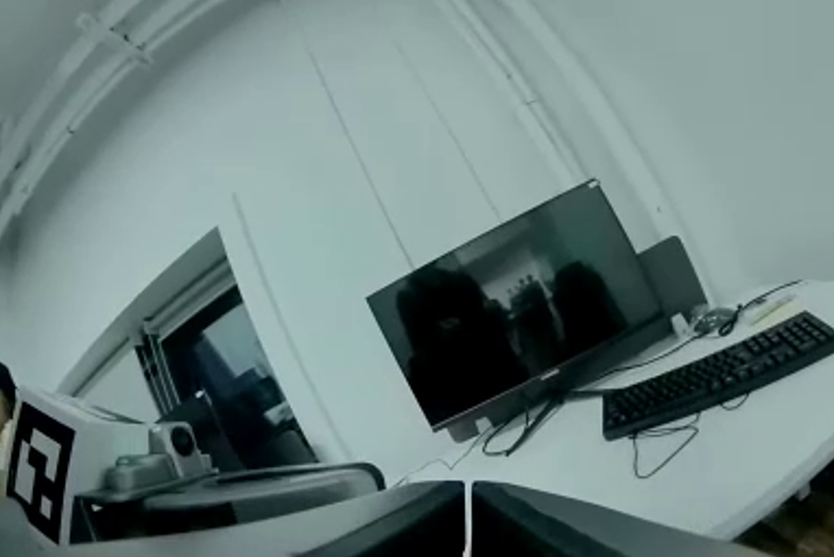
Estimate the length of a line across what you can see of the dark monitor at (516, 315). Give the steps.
True size ≈ 62.7 cm
Edges: (404, 375), (636, 253)
Size in the image = √((636 − 404)² + (375 − 253)²) = 262 px
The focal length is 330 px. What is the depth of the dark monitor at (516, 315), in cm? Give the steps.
Distance from the camera = focal length × true size / size in the image = 330 × 62.7 / 262 = 79.0 cm
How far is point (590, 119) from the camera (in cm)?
91.1
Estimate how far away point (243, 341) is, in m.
1.280
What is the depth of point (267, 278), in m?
1.028
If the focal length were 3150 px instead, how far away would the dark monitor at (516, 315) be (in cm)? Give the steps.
Distance from the camera = focal length × true size / size in the image = 3150 × 62.7 / 262 = 753.8 cm
